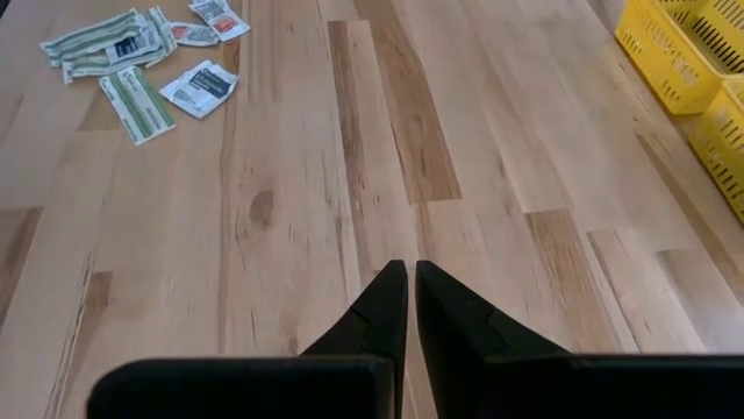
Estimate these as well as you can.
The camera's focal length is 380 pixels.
Test: the squarish white wipe packet located at (202,87) width greater than 0.041 metres? Return a boolean.
Answer: True
I want to know how far the squarish white wipe packet located at (202,87) is from the camera. (in m)
Answer: 0.331 metres.
